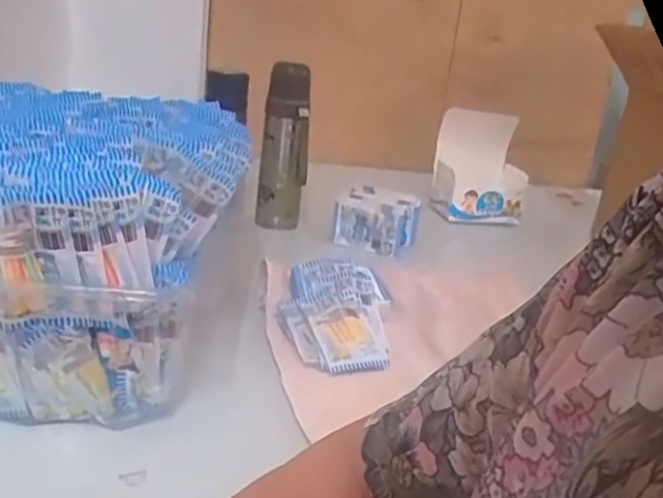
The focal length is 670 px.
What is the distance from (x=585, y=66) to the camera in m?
1.683

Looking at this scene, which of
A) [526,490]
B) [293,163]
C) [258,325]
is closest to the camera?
[526,490]

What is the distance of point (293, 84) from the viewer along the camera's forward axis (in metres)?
0.987

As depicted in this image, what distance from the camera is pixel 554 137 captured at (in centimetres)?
170.0

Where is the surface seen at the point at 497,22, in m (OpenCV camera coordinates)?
(0.380, -0.516, 1.540)

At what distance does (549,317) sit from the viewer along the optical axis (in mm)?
267

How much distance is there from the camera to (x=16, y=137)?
1.838 ft

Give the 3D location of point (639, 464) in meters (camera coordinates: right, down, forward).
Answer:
(0.085, 0.060, 0.187)

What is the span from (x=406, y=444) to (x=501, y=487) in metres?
0.070

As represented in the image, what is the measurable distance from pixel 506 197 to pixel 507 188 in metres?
0.016

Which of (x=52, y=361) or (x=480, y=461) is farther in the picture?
(x=52, y=361)

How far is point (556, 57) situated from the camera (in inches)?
64.74

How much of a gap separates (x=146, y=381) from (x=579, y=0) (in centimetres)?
150.2

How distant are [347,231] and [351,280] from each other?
0.257 m

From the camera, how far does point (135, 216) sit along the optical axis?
0.484 metres

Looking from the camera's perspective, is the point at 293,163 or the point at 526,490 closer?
the point at 526,490

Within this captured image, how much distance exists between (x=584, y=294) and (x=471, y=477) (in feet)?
0.305

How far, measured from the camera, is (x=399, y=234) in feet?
3.245

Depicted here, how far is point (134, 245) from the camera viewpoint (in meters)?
0.481

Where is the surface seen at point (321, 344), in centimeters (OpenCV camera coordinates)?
(-0.9, 9.4, 66.1)

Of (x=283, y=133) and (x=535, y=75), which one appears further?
(x=535, y=75)

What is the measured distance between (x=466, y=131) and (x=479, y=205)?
135 mm

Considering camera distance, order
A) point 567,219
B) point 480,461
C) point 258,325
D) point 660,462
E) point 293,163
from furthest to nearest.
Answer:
point 567,219
point 293,163
point 258,325
point 480,461
point 660,462
